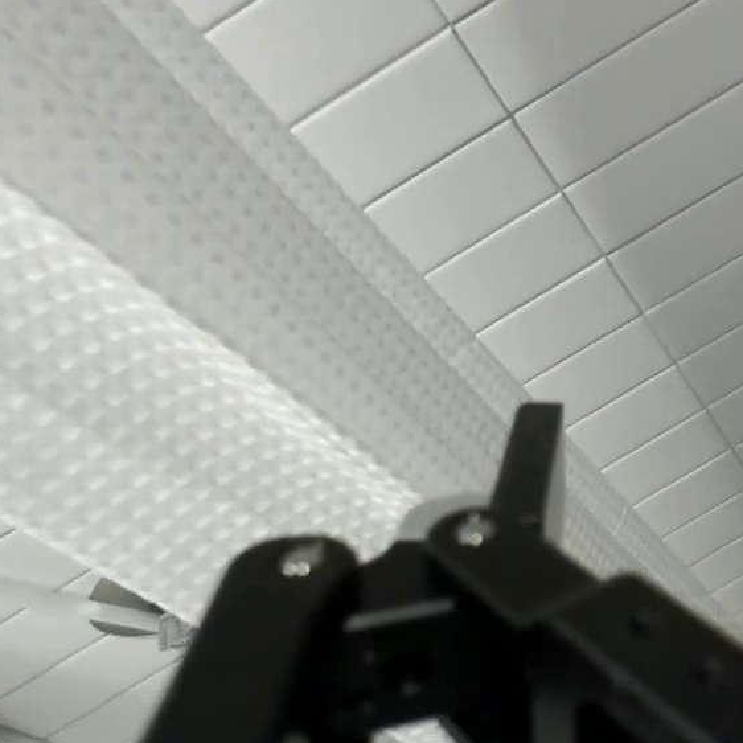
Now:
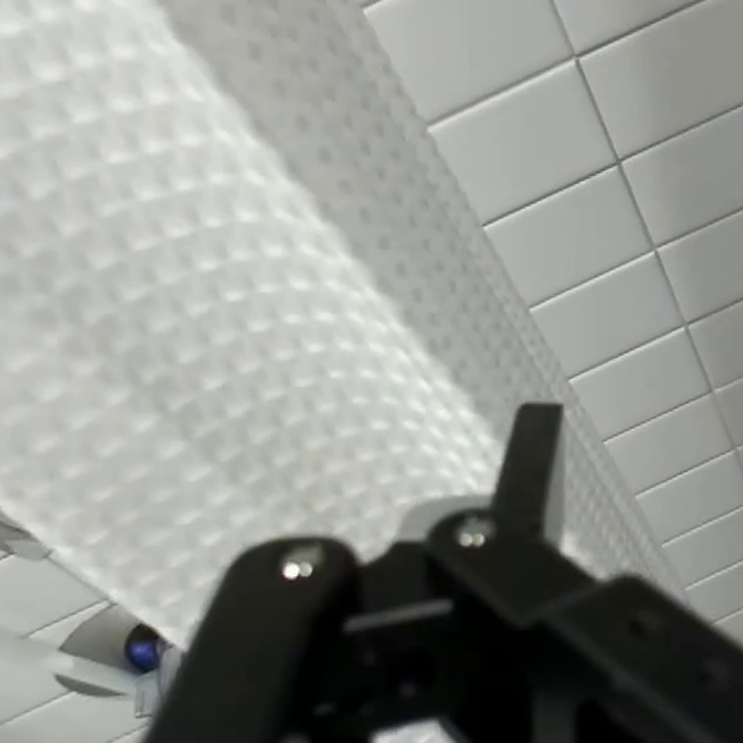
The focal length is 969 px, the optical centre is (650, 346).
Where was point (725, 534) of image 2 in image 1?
[684, 442]
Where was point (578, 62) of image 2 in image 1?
[453, 30]
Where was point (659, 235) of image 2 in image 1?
[563, 177]
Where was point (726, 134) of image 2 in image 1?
[609, 76]
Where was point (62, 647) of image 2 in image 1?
[91, 596]
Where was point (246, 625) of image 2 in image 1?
on the gripper
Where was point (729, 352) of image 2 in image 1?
[653, 276]
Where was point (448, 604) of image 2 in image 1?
on the gripper
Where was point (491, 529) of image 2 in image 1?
on the gripper
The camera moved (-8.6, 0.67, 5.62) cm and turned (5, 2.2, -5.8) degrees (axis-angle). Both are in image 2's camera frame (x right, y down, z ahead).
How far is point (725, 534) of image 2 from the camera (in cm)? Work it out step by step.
Same point in image 1: (684, 442)
Lens distortion: small
Corrected for the turn = (684, 442) rotated by (-5, -2.2, 5.8) degrees = (633, 529)
Parallax in x = 633 - 725 = -92 px
Pixels from centre = 633 - 650 = -17 px
Depth = (focal length × move right - pixels from centre × move ahead) / parallax = (969 × (-8.6) - (-17) × 5.62) / (-92) = (-8333.4 - (-95.54)) / (-92) = -8237.86 / (-92) = 89.5 cm
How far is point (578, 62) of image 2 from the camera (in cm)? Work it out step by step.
Same point in image 1: (453, 30)
Lens distortion: small
Corrected for the turn = (453, 30) rotated by (-5, -2.2, 5.8) degrees = (448, 99)
Parallax in x = 448 - 578 = -130 px
Pixels from centre = 448 - 650 = -202 px
Depth = (focal length × move right - pixels from centre × move ahead) / parallax = (969 × (-8.6) - (-202) × 5.62) / (-130) = (-8333.4 - (-1135.24)) / (-130) = -7198.16 / (-130) = 55.4 cm
